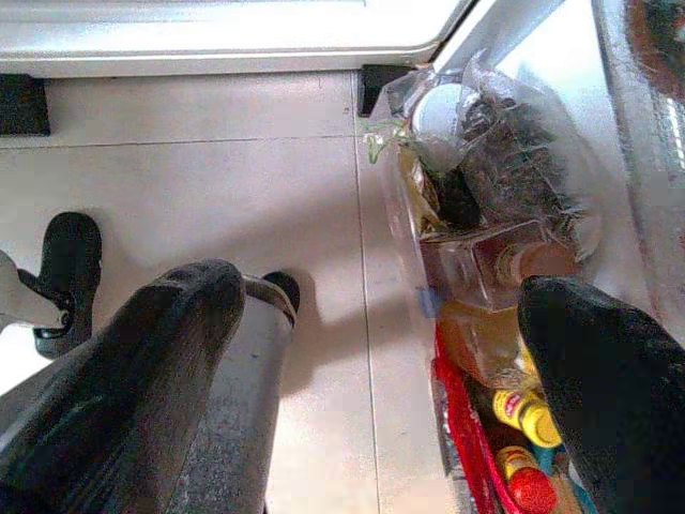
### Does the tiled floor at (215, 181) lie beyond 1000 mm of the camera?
Nope

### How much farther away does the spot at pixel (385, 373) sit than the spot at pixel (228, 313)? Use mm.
553

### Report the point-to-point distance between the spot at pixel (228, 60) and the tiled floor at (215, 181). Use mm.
161

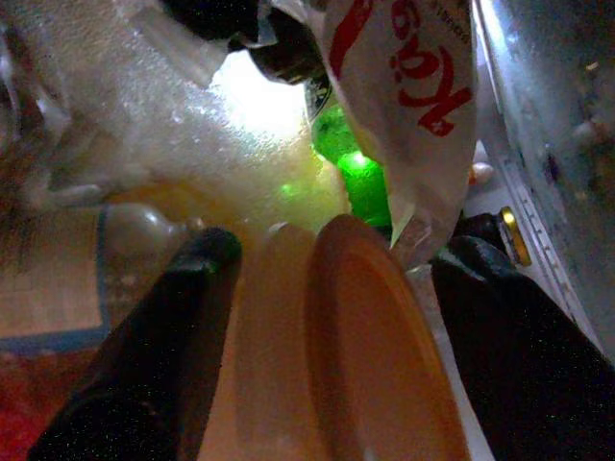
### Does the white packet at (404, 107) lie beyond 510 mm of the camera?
Nope

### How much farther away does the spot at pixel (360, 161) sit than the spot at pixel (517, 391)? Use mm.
258

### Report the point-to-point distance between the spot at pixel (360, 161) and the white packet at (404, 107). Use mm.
97

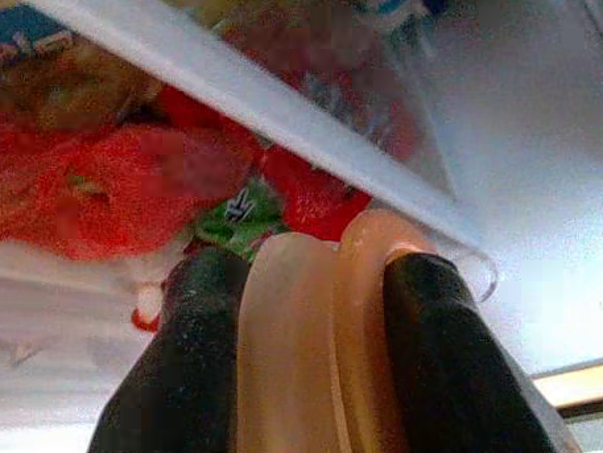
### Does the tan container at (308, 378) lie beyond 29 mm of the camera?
Yep

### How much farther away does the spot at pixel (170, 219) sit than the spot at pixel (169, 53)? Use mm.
161

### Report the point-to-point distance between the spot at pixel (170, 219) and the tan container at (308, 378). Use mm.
301

